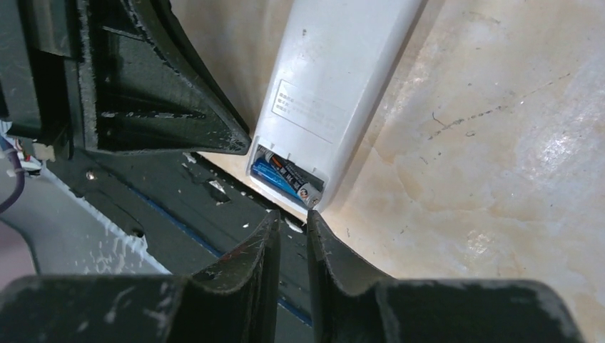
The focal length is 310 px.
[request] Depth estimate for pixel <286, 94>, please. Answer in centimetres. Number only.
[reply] 15.7
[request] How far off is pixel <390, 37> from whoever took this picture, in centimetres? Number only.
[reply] 12.8
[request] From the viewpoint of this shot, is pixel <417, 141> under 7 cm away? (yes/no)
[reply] no
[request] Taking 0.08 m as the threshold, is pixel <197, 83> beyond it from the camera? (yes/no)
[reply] yes
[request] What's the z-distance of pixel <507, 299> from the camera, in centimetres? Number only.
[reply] 3.2
